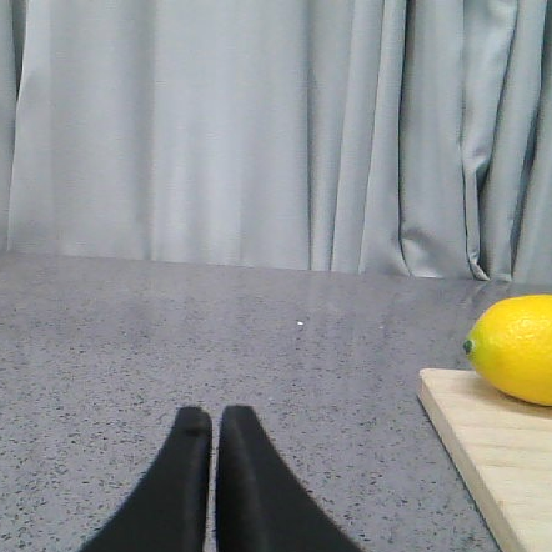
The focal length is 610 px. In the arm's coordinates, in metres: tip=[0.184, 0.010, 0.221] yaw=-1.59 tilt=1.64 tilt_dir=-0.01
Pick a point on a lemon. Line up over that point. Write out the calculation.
Lemon: at (545, 349)
Going straight down, the gripper lands: below the picture
Offset right in the picture ≈ 0.186 m
Offset up in the picture ≈ 0.211 m
Picture right, in the arm's axes = (cos(yaw), sin(yaw)) = (cos(-1.59), sin(-1.59)) = (-0.019, -1.000)
Picture up, in the arm's axes = (-sin(yaw), cos(yaw)) = (1.000, -0.019)
Move = offset right × picture right + offset up × picture up = 0.186 × (-0.019, -1.000) + 0.211 × (1.000, -0.019) = (0.207, -0.190) m
Goal = tip + move = (0.184, 0.010) + (0.207, -0.190) = (0.391, -0.180) m
Distance to move = √(0.207² + (-0.190)²) = 0.281 m
Lined up before the move (within 0.02 m)? 0.281 ≥ 0.02, so no
